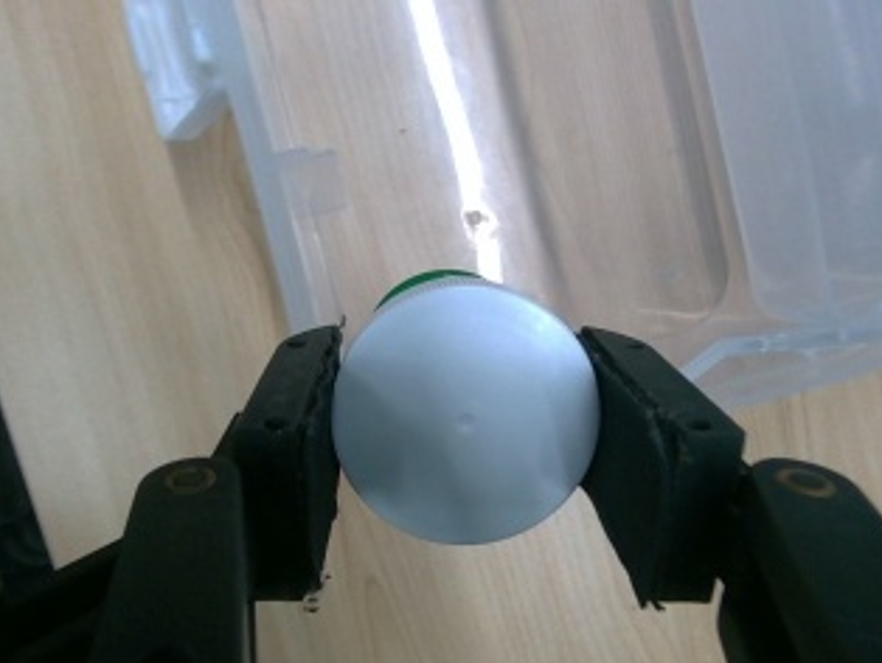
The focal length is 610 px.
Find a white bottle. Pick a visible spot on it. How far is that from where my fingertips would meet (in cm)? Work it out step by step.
Where the fingertips would meet: pixel (454, 372), depth ≈ 11.2 cm
White bottle: pixel (462, 425), depth ≈ 8.5 cm
Ahead = object depth - fingertip depth = 8.5 - 11.2 = -2.7 cm
Right of the fingertips ≈ -0.1 cm
Down from the fingertips ≈ 0.6 cm
Straight-line distance = √(ahead² + right² + down²) = √((-2.7)² + (-0.1)² + 0.6²) = 2.8 cm
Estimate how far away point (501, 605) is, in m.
0.281
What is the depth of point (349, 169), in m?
0.265
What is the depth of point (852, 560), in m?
0.056
